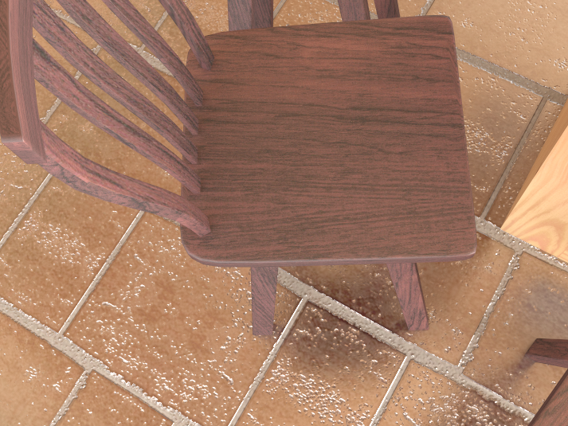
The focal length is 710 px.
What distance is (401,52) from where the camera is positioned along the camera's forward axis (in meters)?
1.09

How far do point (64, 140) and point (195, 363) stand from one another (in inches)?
30.2

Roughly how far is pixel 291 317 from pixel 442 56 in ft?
3.09

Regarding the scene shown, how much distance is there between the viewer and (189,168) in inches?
39.8

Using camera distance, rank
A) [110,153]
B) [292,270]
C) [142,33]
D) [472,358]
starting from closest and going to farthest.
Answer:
[142,33] < [472,358] < [292,270] < [110,153]

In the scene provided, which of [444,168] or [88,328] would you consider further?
[88,328]

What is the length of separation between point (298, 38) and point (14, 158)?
4.11 ft

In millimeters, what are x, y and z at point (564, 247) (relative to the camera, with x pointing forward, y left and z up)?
(1736, -690, -84)

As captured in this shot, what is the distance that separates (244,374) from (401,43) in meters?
1.02

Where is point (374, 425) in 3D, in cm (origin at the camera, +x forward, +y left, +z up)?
(174, -22, -52)

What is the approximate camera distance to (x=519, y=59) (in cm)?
200

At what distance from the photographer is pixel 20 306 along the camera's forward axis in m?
1.92

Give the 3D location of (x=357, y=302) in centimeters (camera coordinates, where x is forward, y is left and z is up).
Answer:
(183, -19, -23)

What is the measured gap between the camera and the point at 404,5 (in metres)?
2.10

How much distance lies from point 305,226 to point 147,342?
3.21ft

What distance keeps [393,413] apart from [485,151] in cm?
74

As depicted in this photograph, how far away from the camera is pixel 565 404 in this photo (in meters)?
0.91

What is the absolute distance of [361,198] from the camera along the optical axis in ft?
3.35

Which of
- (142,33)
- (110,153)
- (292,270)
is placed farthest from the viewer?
(110,153)

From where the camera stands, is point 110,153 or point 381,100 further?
point 110,153

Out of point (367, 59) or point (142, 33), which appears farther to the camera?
point (367, 59)

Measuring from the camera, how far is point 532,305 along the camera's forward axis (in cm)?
179

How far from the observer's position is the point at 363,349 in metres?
1.80
